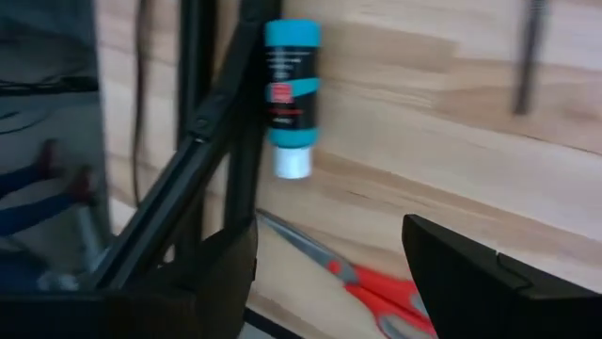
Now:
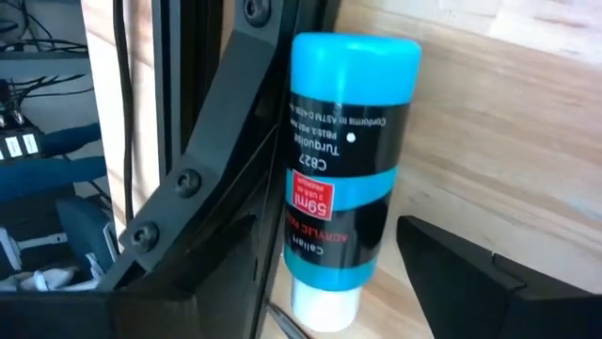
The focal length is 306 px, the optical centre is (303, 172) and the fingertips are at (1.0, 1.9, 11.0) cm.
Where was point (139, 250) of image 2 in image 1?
[199, 130]
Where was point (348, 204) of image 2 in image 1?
[299, 91]
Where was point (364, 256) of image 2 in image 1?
[310, 120]
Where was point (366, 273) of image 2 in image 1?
[313, 135]
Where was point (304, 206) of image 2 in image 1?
[279, 99]
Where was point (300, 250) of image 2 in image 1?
[278, 125]
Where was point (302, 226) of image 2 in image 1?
[278, 110]
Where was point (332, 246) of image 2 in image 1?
[294, 113]
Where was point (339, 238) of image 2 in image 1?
[297, 109]
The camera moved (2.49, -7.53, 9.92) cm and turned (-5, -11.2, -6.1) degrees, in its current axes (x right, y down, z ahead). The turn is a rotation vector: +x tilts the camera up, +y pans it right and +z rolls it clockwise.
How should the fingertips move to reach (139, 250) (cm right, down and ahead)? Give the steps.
Same point in image 1: (199, 130)
Lens distortion: small
Corrected for the turn = (199, 130) rotated by (5, 11.2, 6.1) degrees = (267, 97)
Disparity in y = 97 − 250 = -153 px
Pixels from centre = 97 − 172 = -75 px
Depth = (focal length × move down − pixels from centre × move ahead) / disparity = (306 × (-7.53) − (-75) × 9.92) / (-153) = (-2304.18 − (-744)) / (-153) = -1560.18 / (-153) = 10.2 cm
Right of the camera = (x − centre x) × depth / focal length = (139 − 303) × 10.2 / 306 = -5.5 cm
Down from the camera = (y − centre y) × depth / focal length = (250 − 172) × 10.2 / 306 = 2.6 cm
Offset = (right, down, depth) − fingertips = (-5.5, 2.6, 10.2) − (1.0, 1.9, 11.0) = (-6.5, 0.7, -0.8) cm
Is that point where the fingertips would close? no
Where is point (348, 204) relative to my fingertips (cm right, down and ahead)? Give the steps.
Same point in image 1: (299, 91)
Lens distortion: small
Corrected for the turn = (299, 91) rotated by (5, 11.2, 6.1) degrees = (371, 63)
Disparity in y = 63 − 204 = -141 px
Pixels from centre = 63 − 172 = -109 px
Depth = (focal length × move down − pixels from centre × move ahead) / disparity = (306 × (-7.53) − (-109) × 9.92) / (-141) = (-2304.18 − (-1081.28)) / (-141) = -1222.9 / (-141) = 8.7 cm
Right of the camera = (x − centre x) × depth / focal length = (348 − 303) × 8.7 / 306 = 1.3 cm
Down from the camera = (y − centre y) × depth / focal length = (204 − 172) × 8.7 / 306 = 0.9 cm
Offset = (right, down, depth) − fingertips = (1.3, 0.9, 8.7) − (1.0, 1.9, 11.0) = (0.3, -1.0, -2.3) cm
Is that point where the fingertips would close? maybe
